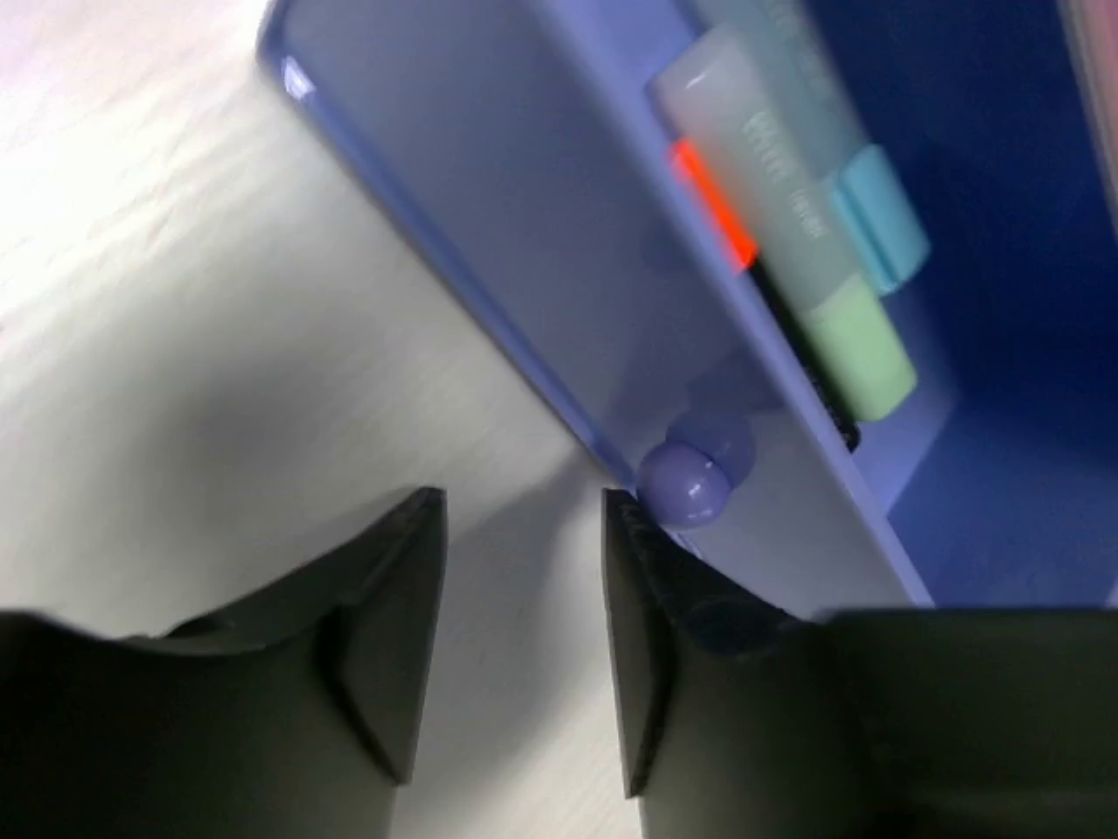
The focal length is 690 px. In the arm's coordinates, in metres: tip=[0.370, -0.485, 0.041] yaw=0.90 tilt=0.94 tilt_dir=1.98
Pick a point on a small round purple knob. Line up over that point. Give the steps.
Small round purple knob: at (685, 490)
Going straight down, the gripper lands at: (482, 490)
Error right in the image ≈ 0.020 m
Error up in the image ≈ 0.006 m
Image right, in the arm's axes = (cos(yaw), sin(yaw)) = (cos(0.90), sin(0.90)) = (0.622, 0.783)
Image up, in the arm's axes = (-sin(yaw), cos(yaw)) = (-0.783, 0.622)
Move = error right * image right + error up * image up = 0.020 * (0.622, 0.783) + 0.006 * (-0.783, 0.622) = (0.008, 0.019) m
Goal = tip + move = (0.370, -0.485) + (0.008, 0.019) = (0.378, -0.466) m
Length of the move = sqrt(0.008^2 + 0.019^2) = 0.021 m
Already lined up (within 0.02 m)? 0.021 >= 0.02, so no
